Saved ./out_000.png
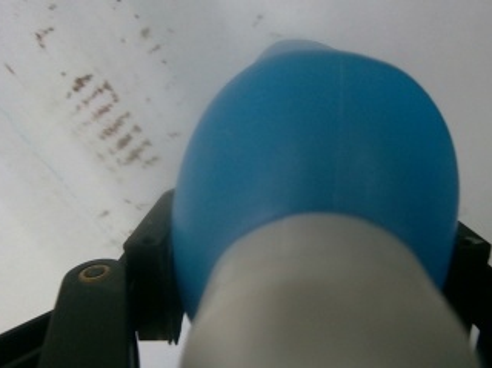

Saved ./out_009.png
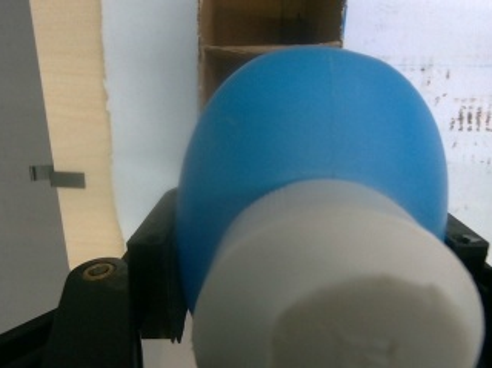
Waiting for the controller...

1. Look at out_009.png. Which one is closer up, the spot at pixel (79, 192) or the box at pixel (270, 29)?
The box at pixel (270, 29)
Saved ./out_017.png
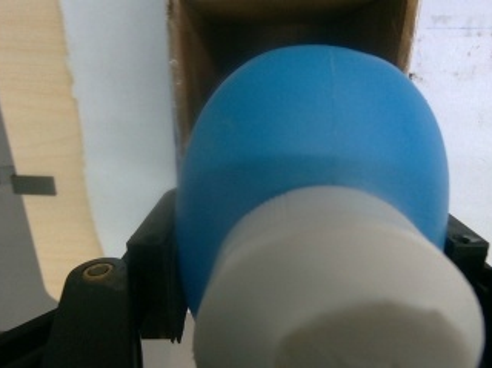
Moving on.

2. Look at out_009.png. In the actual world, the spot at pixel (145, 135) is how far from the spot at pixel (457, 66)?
38.6 cm
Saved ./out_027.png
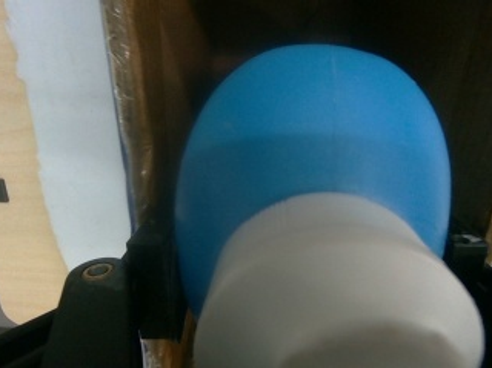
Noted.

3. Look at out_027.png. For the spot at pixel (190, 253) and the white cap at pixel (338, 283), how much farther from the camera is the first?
3.6 cm
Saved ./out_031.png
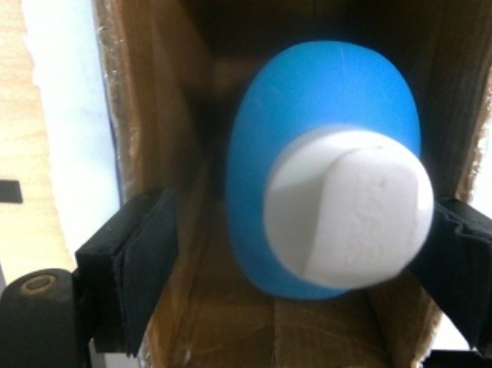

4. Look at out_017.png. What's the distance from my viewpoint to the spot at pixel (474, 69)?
28.9 cm
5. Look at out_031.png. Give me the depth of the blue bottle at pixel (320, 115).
7.4 cm
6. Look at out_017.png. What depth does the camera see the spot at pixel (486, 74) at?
28.9 cm
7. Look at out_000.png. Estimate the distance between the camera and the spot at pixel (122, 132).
22.7 cm
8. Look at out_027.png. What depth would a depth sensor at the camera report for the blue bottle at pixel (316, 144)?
7.8 cm
